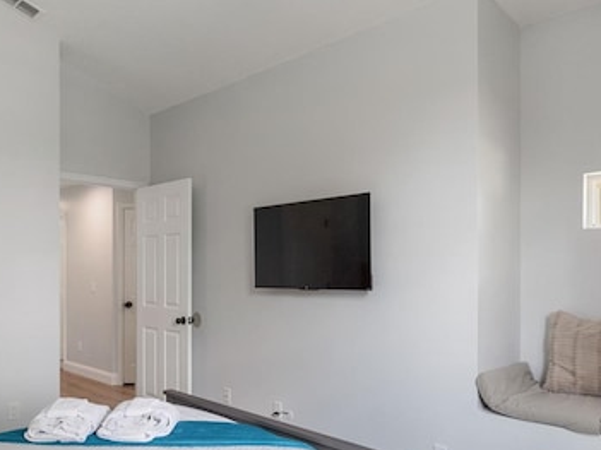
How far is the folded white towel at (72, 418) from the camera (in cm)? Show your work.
Endpoints: (24, 438), (109, 409)
Actual size: about 35.6 cm
Size in pixels = sqrt((109 - 24)^2 + (438 - 409)^2) = 90 px
Focal length: about 520 px
Depth = focal length * actual size / size in pixels = 520 * 35.6 / 90 = 205.7 cm
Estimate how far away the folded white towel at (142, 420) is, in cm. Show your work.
Endpoints: (102, 420), (179, 420)
Actual size: about 30.9 cm
Size in pixels = 179 - 102 = 77 px
Depth = focal length * actual size / size in pixels = 520 * 30.9 / 77 = 208.7 cm
